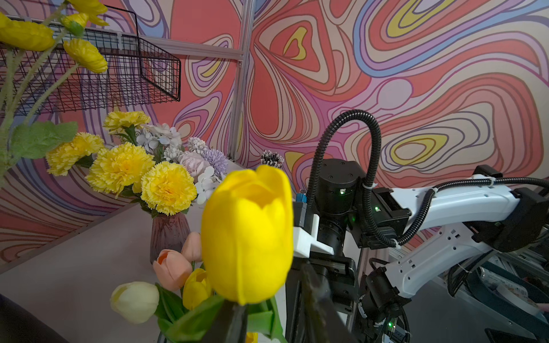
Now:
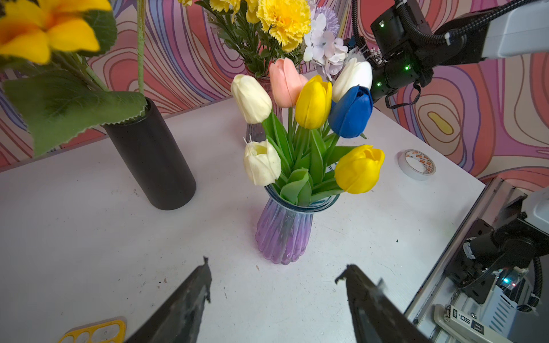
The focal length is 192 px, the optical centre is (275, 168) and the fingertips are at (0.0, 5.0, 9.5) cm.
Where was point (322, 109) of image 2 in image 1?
[204, 297]
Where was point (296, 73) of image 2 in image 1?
[181, 261]
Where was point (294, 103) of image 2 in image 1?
[181, 287]
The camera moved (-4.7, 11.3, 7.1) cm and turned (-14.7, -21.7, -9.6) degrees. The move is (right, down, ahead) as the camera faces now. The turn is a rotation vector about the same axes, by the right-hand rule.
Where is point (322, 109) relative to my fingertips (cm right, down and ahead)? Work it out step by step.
Match in image 1: (204, 297)
Lens distortion: small, but non-square pixels can throw off triangulation
Depth by eye ≈ 17.2 cm
Right of the camera ≈ 4.2 cm
Down from the camera ≈ -5.0 cm
From the fingertips = (right, down, depth) - fingertips = (4.2, -5.0, 17.2) - (0.0, 5.0, 9.5) = (4.2, -10.0, 7.7) cm
Would the fingertips close on that exact spot? no
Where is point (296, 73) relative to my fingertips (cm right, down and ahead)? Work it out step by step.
Match in image 1: (181, 261)
Lens distortion: small, but non-square pixels can throw off triangulation
Depth by eye ≈ 19.0 cm
Right of the camera ≈ 2.1 cm
Down from the camera ≈ -8.9 cm
From the fingertips = (right, down, depth) - fingertips = (2.1, -8.9, 19.0) - (0.0, 5.0, 9.5) = (2.1, -13.9, 9.5) cm
Would the fingertips close on that exact spot? no
